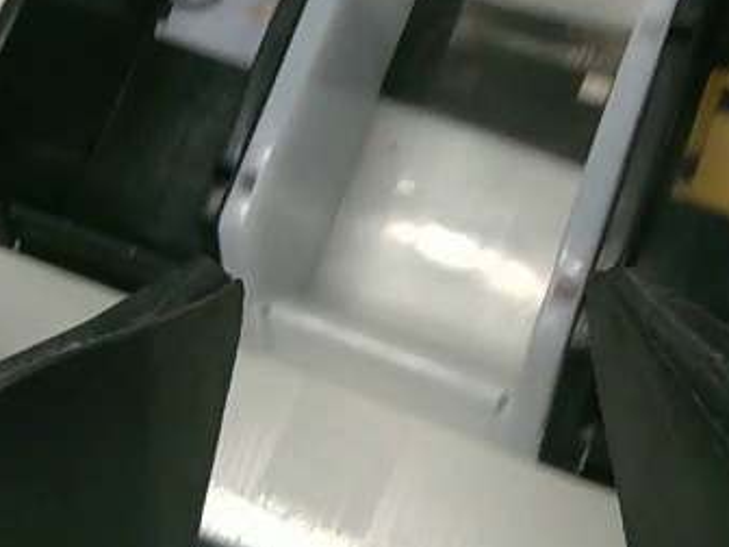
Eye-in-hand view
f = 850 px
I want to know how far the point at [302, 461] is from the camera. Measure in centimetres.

35.6 cm.

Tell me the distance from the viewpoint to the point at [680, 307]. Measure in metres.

0.115 m.

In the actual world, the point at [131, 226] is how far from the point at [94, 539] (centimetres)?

30.8 cm.

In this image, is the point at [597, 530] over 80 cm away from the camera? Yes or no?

No.

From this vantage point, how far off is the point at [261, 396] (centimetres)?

36.5 cm.

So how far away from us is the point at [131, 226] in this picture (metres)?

0.388 m.

